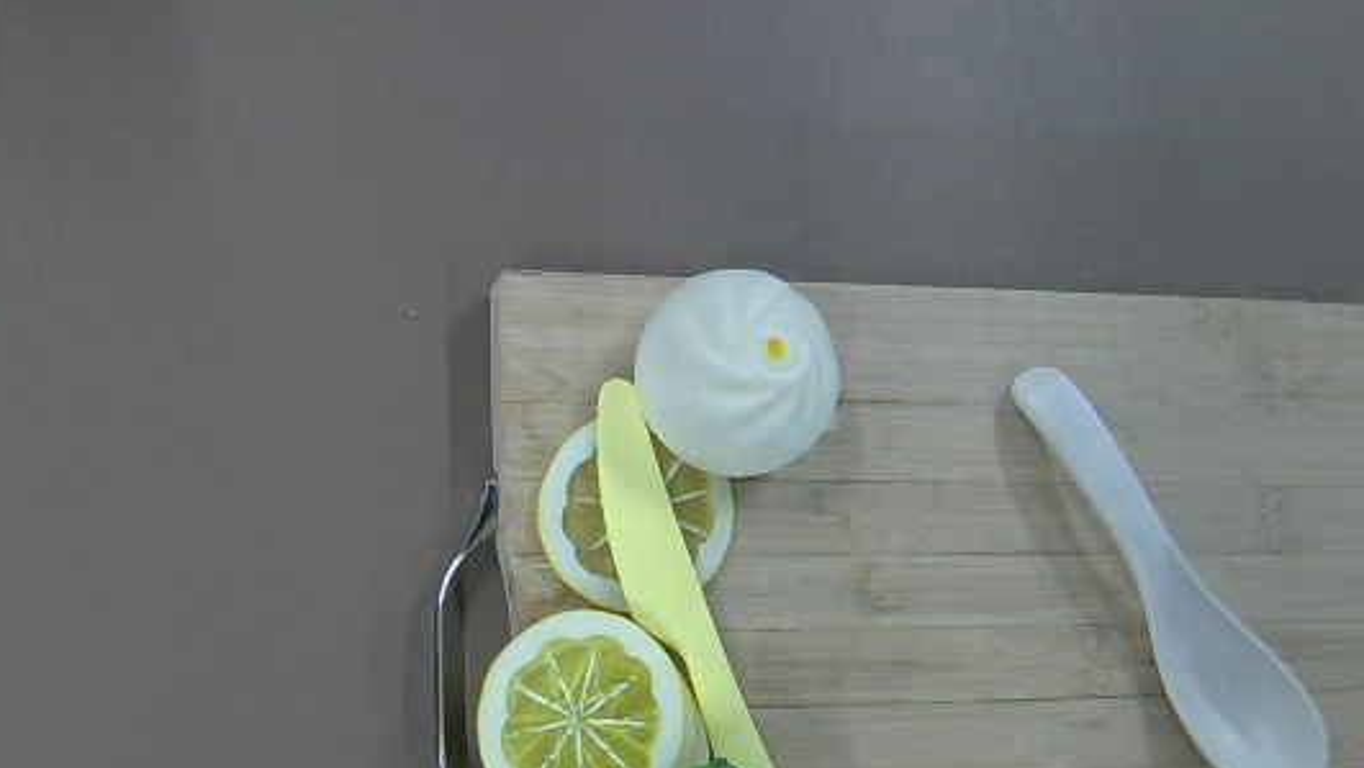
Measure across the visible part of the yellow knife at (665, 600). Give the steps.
Actual size ≈ 2.0 cm
Endpoints: (634, 612), (699, 588)
Size in the image = sqrt((699 - 634)^2 + (612 - 588)^2) = 69 px
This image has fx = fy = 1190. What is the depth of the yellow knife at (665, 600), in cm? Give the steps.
Depth = focal length * actual size / size in the image = 1190 * 2.0 / 69 = 34.5 cm
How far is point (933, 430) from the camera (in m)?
0.369
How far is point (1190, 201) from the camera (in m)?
0.418
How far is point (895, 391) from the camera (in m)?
0.368
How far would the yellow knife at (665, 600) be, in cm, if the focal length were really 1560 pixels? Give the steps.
Depth = focal length * actual size / size in the image = 1560 * 2.0 / 69 = 45.2 cm
